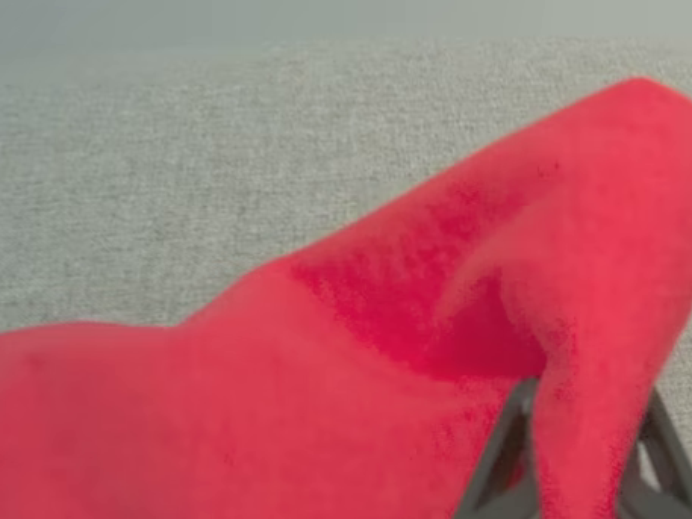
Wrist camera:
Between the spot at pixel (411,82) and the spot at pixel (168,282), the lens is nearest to the spot at pixel (168,282).
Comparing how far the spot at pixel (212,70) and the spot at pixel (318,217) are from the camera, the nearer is the spot at pixel (318,217).
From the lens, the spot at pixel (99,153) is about 26.4 cm away.
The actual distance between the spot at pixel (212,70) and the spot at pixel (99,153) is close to 5.0 cm.
